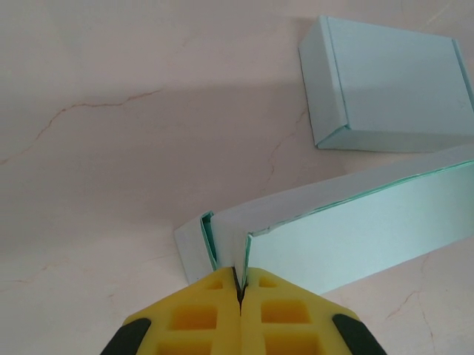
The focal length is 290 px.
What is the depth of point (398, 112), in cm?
23.3
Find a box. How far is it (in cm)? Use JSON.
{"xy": [389, 89], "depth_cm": 23.7}
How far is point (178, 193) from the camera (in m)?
0.21
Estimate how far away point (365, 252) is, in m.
0.12
